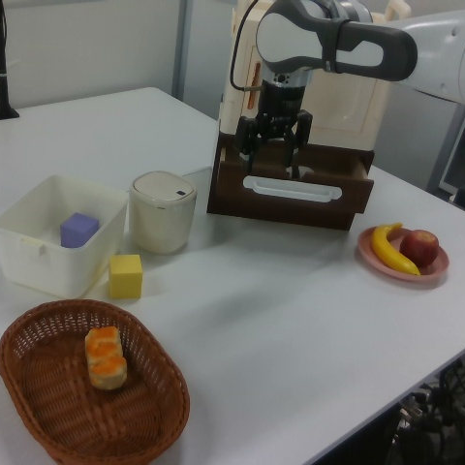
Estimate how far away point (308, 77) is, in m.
0.975
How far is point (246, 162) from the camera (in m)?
1.066
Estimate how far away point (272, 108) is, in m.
1.002
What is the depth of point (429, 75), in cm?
69.3
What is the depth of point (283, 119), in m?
1.041
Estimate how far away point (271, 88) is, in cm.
98.8
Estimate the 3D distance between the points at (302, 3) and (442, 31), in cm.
21.1
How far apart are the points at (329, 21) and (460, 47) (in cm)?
17.0
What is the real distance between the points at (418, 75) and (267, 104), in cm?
33.2
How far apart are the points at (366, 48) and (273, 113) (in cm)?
29.2
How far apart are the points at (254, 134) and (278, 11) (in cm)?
27.6
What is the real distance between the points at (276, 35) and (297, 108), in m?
0.217
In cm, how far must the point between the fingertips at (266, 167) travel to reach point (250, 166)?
4.8
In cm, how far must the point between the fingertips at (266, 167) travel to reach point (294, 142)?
6.6
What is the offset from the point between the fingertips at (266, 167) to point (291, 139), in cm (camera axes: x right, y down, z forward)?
3.8, -4.5, -3.5
